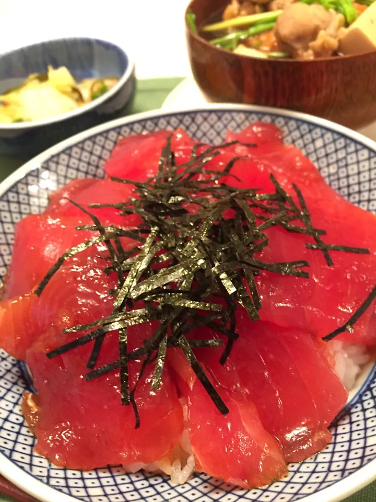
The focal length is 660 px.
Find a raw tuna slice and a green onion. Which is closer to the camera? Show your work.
Raw tuna slice: pixel (277, 383), depth ≈ 24.2 cm
Green onion: pixel (243, 21), depth ≈ 39.2 cm
Depths: 24.2 < 39.2
Answer: raw tuna slice
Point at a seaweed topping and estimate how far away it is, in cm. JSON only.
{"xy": [189, 264], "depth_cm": 24.8}
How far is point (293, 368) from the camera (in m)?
0.24
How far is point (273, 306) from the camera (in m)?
0.25
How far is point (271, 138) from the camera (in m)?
0.34
